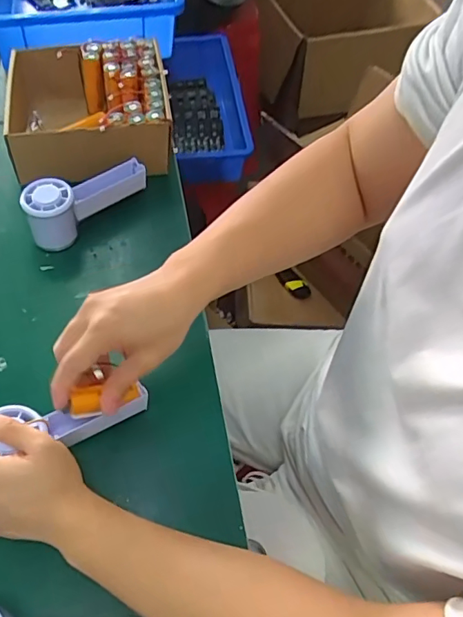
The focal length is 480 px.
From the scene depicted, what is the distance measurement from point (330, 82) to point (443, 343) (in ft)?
5.540

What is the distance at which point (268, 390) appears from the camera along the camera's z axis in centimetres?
64.9

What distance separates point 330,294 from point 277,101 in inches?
36.96

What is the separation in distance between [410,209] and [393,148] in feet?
0.589

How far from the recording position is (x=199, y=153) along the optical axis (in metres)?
1.032

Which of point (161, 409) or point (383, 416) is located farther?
point (161, 409)

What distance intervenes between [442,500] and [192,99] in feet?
3.416

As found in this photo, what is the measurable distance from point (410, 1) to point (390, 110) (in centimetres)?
178.5

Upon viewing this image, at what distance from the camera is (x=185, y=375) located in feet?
1.587

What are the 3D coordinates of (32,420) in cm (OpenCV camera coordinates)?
(-16.1, 9.2, 35.3)

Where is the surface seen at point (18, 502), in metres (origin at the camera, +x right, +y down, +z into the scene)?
(-0.153, 0.141, 0.304)

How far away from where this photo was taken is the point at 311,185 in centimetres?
45.9

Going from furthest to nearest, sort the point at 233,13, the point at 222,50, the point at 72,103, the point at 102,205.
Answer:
the point at 233,13 → the point at 222,50 → the point at 72,103 → the point at 102,205

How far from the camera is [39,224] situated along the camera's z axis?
1.658 feet

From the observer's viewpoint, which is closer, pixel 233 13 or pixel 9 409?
pixel 9 409

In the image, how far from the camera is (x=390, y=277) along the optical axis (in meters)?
0.356

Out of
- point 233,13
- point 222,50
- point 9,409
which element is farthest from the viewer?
point 233,13

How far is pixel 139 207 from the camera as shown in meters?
0.616

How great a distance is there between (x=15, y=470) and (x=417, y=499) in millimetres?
259

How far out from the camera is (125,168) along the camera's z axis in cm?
58.9

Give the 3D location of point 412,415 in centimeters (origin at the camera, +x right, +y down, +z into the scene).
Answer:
(10.1, 6.8, 30.8)

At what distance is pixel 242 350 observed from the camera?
69.4 centimetres

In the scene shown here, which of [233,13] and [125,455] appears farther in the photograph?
[233,13]
